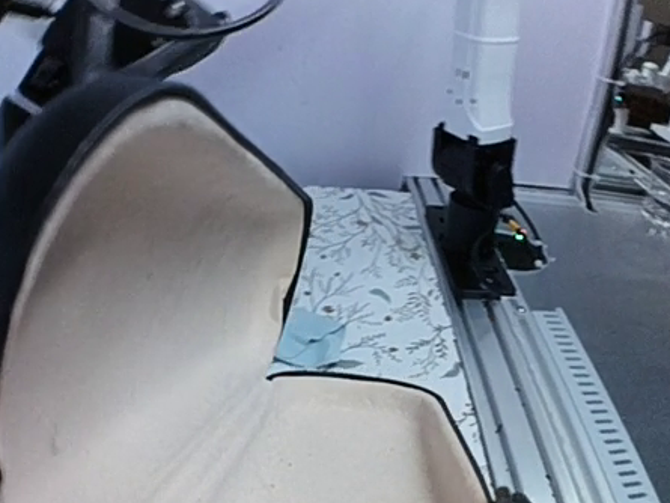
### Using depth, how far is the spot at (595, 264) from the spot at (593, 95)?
28.4 cm.

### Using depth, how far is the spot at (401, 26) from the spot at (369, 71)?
7.9 cm.

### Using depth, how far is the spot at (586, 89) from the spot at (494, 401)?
53.7 cm.

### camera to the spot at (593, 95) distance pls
69.3 cm.

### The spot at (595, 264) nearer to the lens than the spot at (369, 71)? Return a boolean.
True

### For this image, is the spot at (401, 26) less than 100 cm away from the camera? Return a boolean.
True

